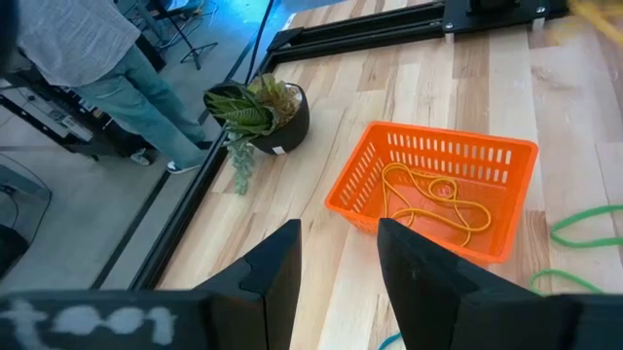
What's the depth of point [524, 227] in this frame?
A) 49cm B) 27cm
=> B)
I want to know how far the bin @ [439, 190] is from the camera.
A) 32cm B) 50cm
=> A)
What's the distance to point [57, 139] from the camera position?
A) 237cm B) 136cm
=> A)
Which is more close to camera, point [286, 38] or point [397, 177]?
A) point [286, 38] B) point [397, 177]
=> B)
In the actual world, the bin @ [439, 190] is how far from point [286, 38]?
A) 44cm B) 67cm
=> A)
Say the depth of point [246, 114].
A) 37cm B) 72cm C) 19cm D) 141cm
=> A)
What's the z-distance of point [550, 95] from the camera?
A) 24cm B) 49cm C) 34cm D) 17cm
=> C)
